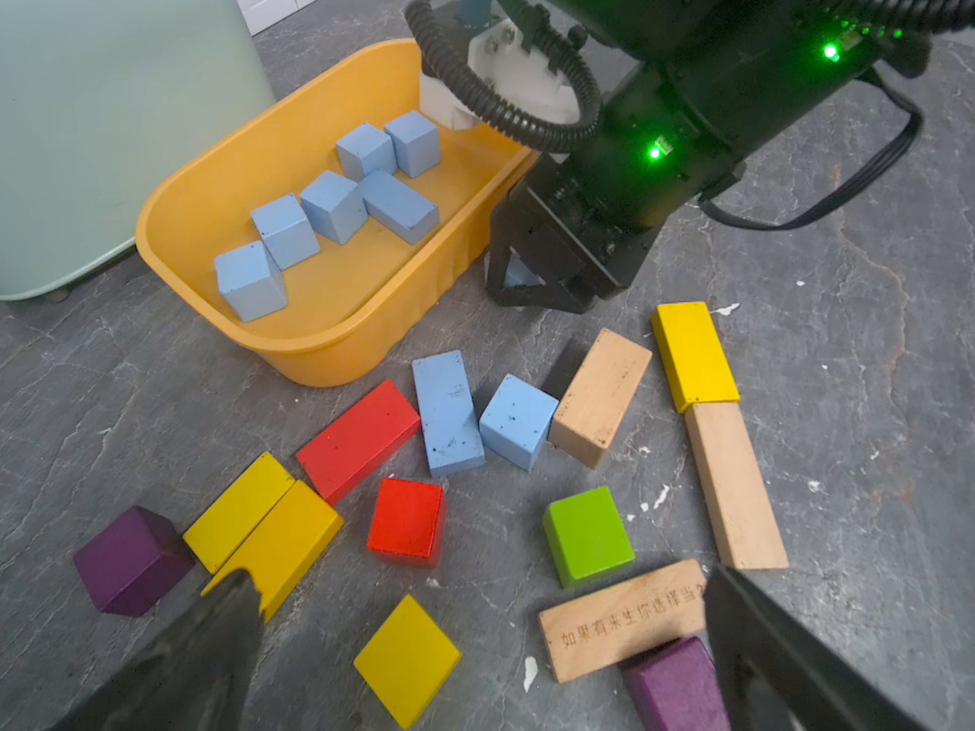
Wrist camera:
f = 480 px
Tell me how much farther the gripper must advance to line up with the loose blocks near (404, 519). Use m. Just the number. 0.088
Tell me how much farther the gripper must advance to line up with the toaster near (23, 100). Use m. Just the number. 0.202
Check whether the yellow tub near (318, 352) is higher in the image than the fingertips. yes
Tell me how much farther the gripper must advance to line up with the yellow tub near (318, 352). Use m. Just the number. 0.135
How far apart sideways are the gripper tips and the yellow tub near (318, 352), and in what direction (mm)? left: 79
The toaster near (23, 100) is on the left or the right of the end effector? left
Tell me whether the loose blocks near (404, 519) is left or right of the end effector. left
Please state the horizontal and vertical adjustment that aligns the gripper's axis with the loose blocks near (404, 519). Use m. left: 0.034; down: 0.087
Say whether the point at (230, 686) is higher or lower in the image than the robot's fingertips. lower
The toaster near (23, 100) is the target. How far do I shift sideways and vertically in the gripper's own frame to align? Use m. left: 0.235; up: 0.067
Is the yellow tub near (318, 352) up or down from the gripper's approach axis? down
